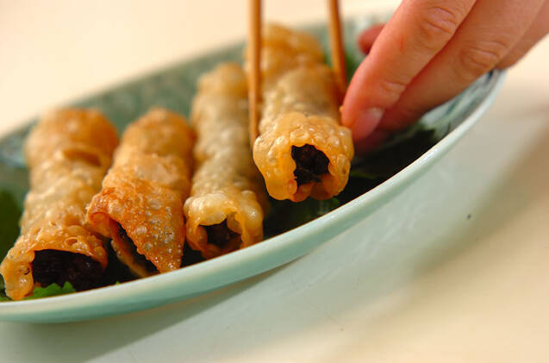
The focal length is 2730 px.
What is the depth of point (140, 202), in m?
0.78
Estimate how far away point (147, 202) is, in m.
0.78
